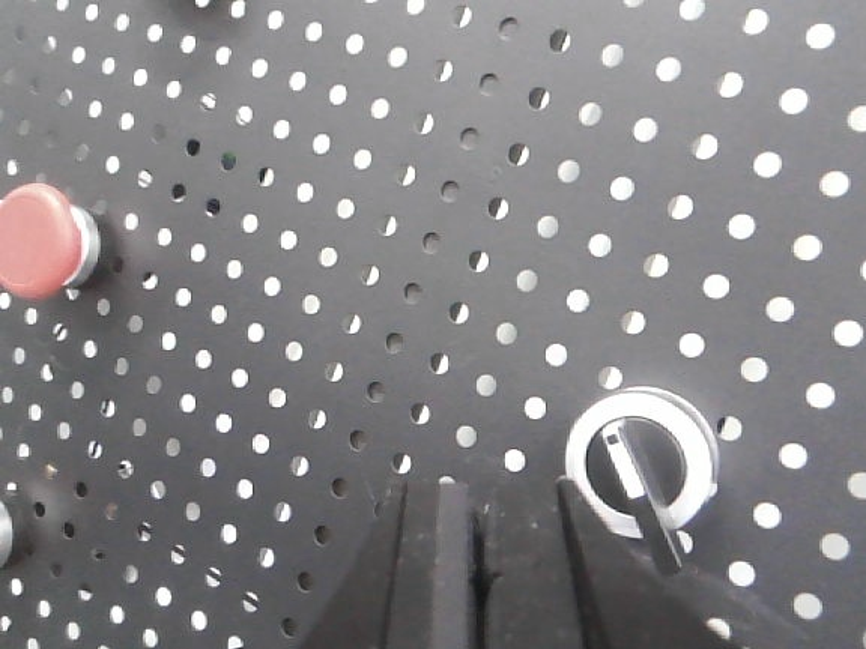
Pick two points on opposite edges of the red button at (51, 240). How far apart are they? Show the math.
Physical span ~ 3.9 cm
Endpoints: (51, 187), (51, 295)
Apparent span = 295 - 187 = 108 px
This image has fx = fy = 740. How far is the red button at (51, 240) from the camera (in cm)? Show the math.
Depth = focal length * physical span / apparent span = 740 * 3.9 / 108 = 26.7 cm
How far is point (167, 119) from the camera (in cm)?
26.7
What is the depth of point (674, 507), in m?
0.195
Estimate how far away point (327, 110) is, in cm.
24.3
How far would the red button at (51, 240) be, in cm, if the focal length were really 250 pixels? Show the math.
Depth = focal length * physical span / apparent span = 250 * 3.9 / 108 = 9.0 cm
